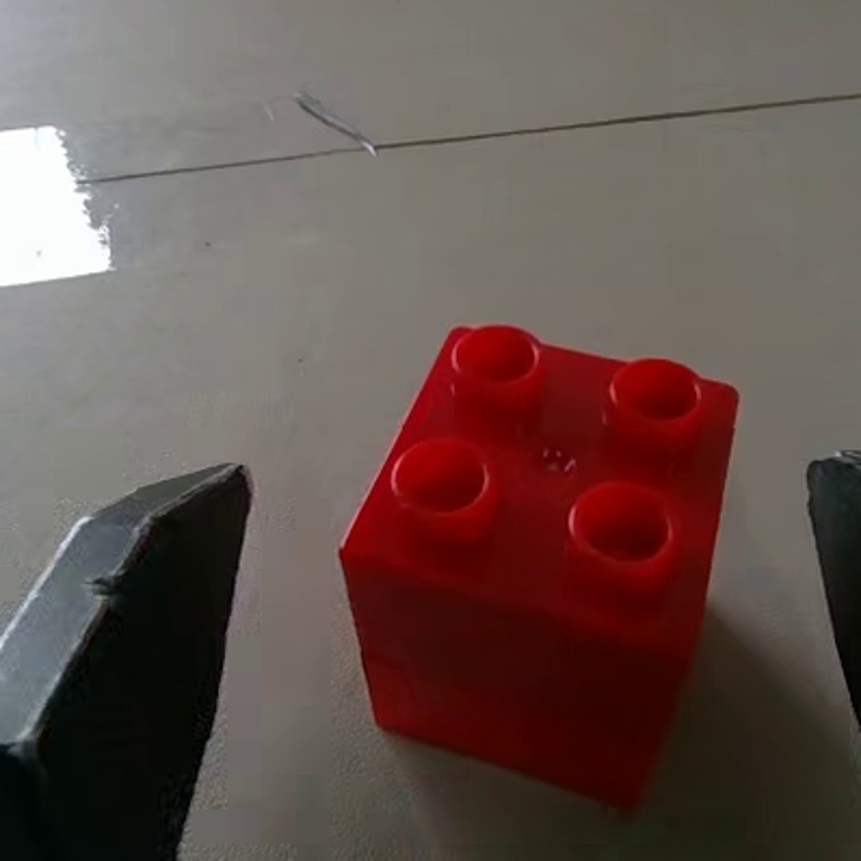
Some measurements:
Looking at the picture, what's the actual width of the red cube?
3.5 centimetres

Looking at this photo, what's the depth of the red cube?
8.2 centimetres

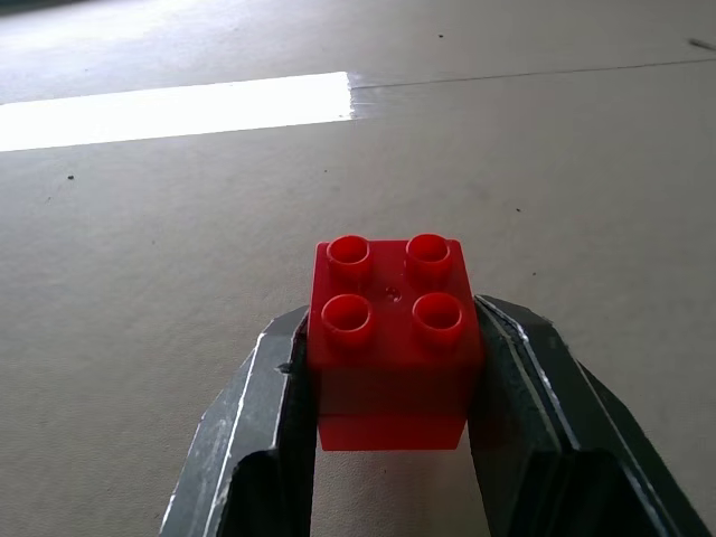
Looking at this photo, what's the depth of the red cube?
7.7 centimetres

